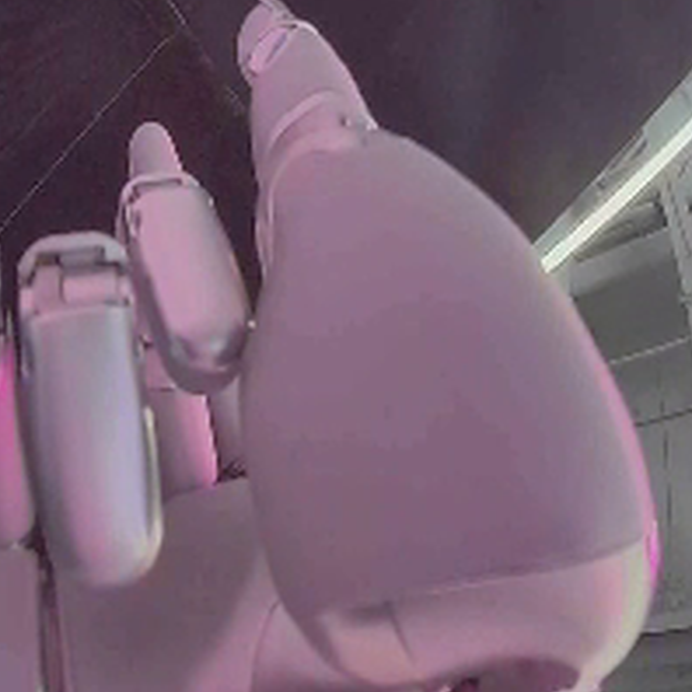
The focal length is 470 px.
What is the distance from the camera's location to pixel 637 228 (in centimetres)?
264.6

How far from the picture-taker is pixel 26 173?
628 mm

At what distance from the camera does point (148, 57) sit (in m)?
0.77

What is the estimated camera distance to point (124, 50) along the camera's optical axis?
28.55 inches

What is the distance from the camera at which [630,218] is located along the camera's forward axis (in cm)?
265.0

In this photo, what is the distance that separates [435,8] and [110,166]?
72.4cm

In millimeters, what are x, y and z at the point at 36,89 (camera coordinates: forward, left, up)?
(611, 509, 315)

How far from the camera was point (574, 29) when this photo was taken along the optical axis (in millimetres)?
958

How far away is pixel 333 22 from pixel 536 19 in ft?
1.59

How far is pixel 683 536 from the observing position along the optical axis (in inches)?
89.20

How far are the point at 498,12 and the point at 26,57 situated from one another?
0.97 m

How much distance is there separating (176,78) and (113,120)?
160 millimetres

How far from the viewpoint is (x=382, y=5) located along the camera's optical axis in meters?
0.87

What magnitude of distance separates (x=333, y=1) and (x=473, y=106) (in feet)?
1.32

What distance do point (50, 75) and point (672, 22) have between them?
1477 millimetres

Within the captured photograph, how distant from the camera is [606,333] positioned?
2768 millimetres

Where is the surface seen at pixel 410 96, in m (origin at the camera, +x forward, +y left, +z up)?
(1.006, -0.156, 0.451)

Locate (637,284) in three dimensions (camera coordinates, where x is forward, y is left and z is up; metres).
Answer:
(2.671, -1.830, 0.215)

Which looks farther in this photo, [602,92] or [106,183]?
[602,92]
